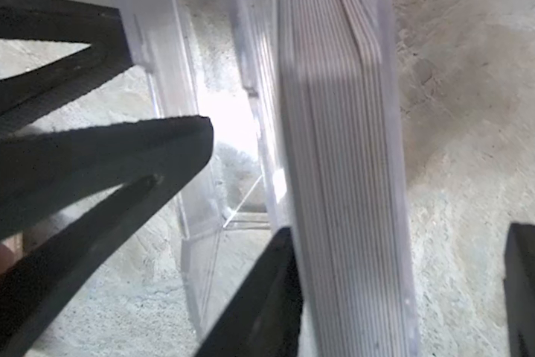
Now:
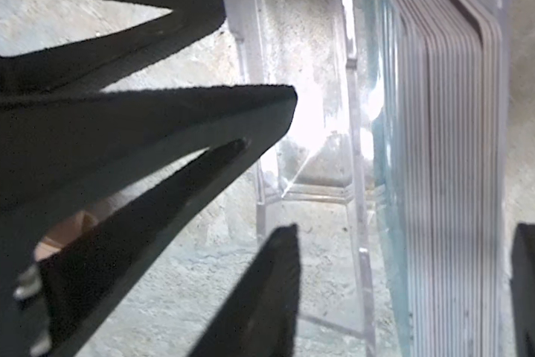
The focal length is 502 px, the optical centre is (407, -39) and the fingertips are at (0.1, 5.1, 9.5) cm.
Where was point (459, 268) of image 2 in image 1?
[364, 299]
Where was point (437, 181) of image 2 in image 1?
[332, 211]
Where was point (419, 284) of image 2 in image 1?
[326, 317]
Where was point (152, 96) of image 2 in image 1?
[40, 138]
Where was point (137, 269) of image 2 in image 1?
[37, 321]
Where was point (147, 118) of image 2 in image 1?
[29, 165]
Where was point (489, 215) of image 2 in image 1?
[389, 242]
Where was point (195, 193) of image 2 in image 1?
[101, 236]
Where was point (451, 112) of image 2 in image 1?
[339, 139]
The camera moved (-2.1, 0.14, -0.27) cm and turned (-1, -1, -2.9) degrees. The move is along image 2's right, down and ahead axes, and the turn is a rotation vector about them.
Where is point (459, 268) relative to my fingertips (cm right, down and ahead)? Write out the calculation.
In image 1: (364, 299)
Lens distortion: small
Corrected for the turn = (364, 299) rotated by (1, 1, 2.9) degrees = (357, 284)
Disparity in x = 357 - 459 = -102 px
Pixels from centre = 357 - 407 = -50 px
Depth = (focal length × move right - pixels from centre × move ahead) / disparity = (502 × (-2.1) - (-50) × (-0.27)) / (-102) = (-1054.2 - 13.5) / (-102) = -1067.7 / (-102) = 10.5 cm
Right of the camera ≈ 1.1 cm
Down from the camera ≈ 6.0 cm
Offset = (right, down, depth) - fingertips = (1.1, 6.0, 10.5) - (0.1, 5.1, 9.5) = (1.0, 0.9, 1.0) cm
Between the fingers? maybe
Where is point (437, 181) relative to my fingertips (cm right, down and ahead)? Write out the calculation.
In image 1: (332, 211)
Lens distortion: small
Corrected for the turn = (332, 211) rotated by (1, 1, 2.9) degrees = (329, 196)
Disparity in x = 329 - 437 = -108 px
Pixels from centre = 329 - 407 = -78 px
Depth = (focal length × move right - pixels from centre × move ahead) / disparity = (502 × (-2.1) - (-78) × (-0.27)) / (-108) = (-1054.2 - 21.06) / (-108) = -1075.26 / (-108) = 10.0 cm
Right of the camera ≈ 0.6 cm
Down from the camera ≈ 4.0 cm
Offset = (right, down, depth) - fingertips = (0.6, 4.0, 10.0) - (0.1, 5.1, 9.5) = (0.5, -1.1, 0.5) cm
Between the fingers? maybe
